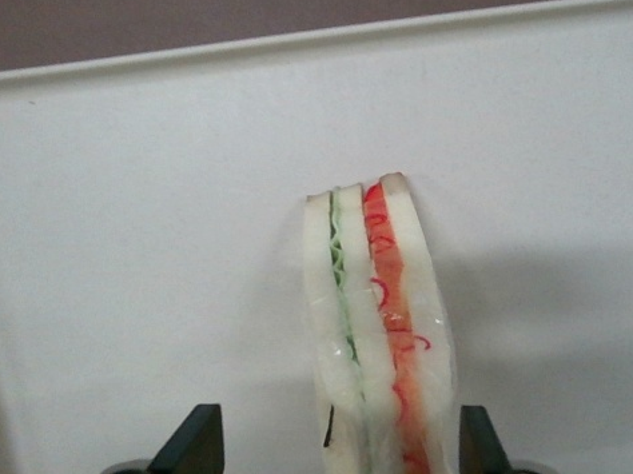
Q: Please report the distance between the fingertips and the sandwich. Answer in cm.
A: 2.2 centimetres.
